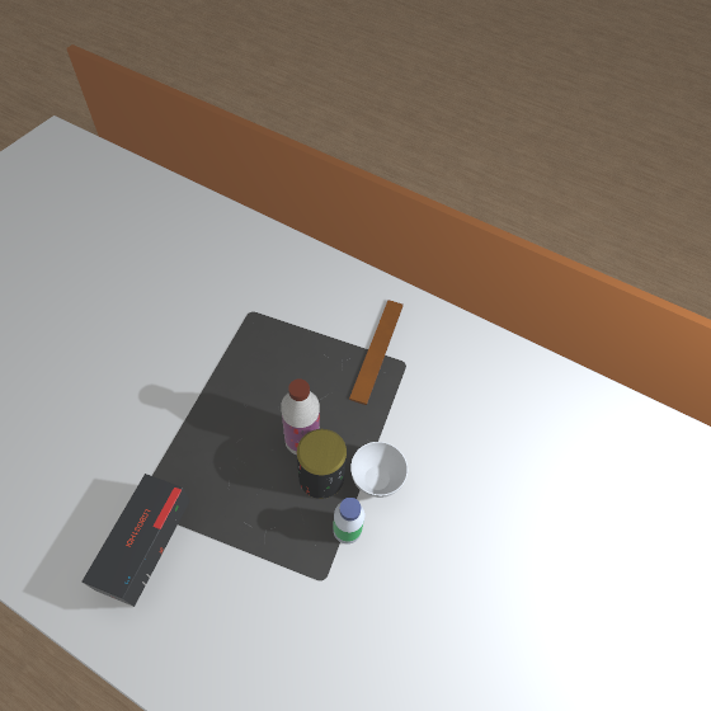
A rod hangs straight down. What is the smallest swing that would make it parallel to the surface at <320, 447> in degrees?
Around 90 deg.
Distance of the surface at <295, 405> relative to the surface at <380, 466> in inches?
Around 8 inches.
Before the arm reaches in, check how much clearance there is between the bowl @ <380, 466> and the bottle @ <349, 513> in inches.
Around 1 inch.
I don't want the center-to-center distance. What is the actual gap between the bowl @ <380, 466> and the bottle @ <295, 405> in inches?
Around 3 inches.
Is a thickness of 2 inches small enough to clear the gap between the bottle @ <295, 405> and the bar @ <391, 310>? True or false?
True.
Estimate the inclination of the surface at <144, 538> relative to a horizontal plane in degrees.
Around 0 deg.
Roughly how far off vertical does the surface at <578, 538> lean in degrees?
Around 90 deg.
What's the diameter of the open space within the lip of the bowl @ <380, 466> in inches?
Around 3 inches.
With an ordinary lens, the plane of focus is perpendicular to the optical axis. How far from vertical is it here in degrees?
Around 57 deg.
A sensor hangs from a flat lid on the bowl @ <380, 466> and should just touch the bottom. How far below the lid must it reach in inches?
Around 2 inches.
